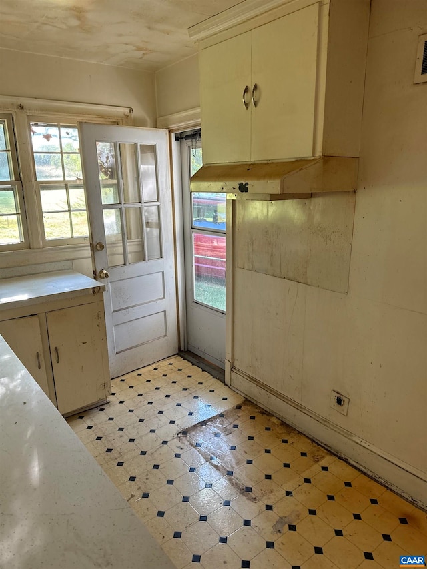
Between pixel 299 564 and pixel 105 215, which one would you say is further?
pixel 105 215

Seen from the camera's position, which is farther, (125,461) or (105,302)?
(105,302)

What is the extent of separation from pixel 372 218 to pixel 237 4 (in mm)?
1264

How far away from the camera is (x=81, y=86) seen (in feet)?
9.38

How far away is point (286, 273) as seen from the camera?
2.40 metres

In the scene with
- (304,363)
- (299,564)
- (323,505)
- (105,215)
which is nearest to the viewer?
(299,564)

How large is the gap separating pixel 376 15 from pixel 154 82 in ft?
6.59

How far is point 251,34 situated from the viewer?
1.88 meters

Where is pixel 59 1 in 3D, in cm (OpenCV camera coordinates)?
(-76, -139, 186)

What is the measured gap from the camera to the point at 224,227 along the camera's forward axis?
3168 mm

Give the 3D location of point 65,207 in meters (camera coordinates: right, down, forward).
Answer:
(-1.16, -0.60, 2.96)

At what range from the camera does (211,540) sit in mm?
1751

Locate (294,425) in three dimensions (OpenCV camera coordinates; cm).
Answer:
(55, 95, 255)

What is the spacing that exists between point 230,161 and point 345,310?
1057mm

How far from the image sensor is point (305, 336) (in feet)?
7.79

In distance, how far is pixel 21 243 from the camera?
281 centimetres

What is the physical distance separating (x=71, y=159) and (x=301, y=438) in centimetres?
263

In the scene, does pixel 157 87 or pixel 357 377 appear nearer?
pixel 357 377

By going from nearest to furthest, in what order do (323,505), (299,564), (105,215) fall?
1. (299,564)
2. (323,505)
3. (105,215)

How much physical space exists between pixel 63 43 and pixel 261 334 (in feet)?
7.69

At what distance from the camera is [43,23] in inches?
84.5

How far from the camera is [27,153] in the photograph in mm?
2721

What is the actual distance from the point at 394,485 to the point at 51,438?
1.81 metres
